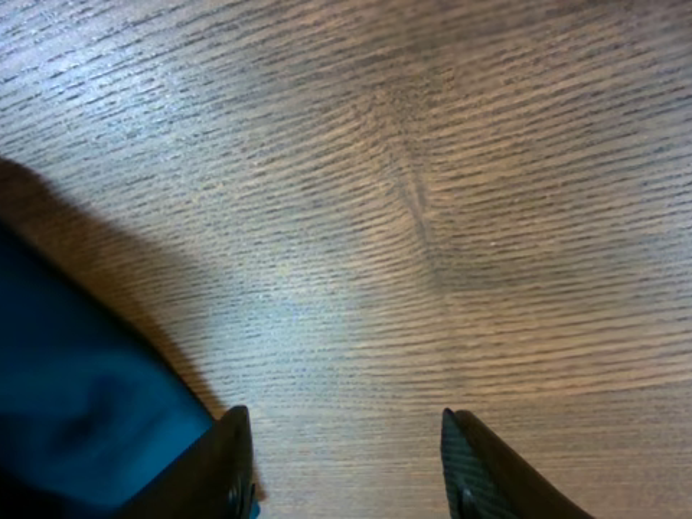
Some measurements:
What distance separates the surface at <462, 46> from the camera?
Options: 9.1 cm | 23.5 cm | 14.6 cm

9.1 cm

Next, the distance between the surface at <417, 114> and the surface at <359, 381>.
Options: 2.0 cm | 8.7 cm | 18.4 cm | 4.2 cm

8.7 cm

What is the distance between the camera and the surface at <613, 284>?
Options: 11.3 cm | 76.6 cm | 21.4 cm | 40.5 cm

11.3 cm

